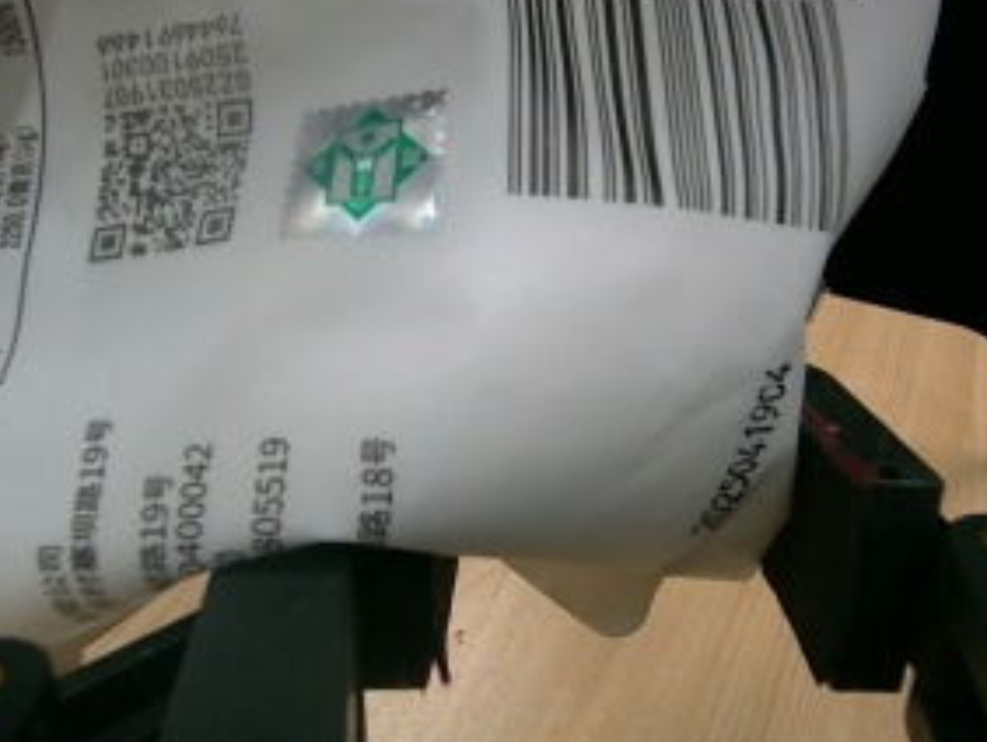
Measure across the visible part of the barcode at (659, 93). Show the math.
Physical span ≈ 3.0 cm
Endpoints: (508, 78), (846, 112)
Span in the image = √((846 - 508)² + (112 - 78)²) = 340 px
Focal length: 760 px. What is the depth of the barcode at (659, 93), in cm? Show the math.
Distance from the camera = focal length × physical span / span in the image = 760 × 3.0 / 340 = 6.7 cm
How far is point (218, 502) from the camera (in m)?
0.064
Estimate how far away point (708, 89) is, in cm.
6.7
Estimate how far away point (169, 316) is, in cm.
6.9
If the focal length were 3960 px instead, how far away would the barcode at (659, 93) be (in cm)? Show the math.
Distance from the camera = focal length × physical span / span in the image = 3960 × 3.0 / 340 = 34.9 cm
